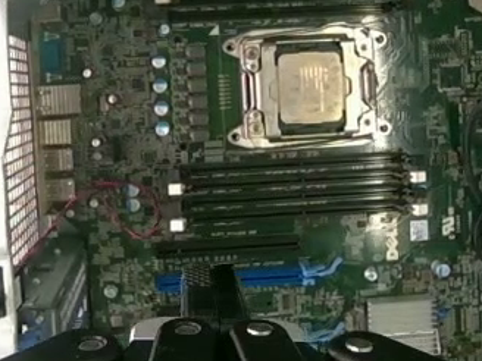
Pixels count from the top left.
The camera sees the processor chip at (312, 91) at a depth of 14.0 in.
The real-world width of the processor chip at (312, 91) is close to 1.6 in.
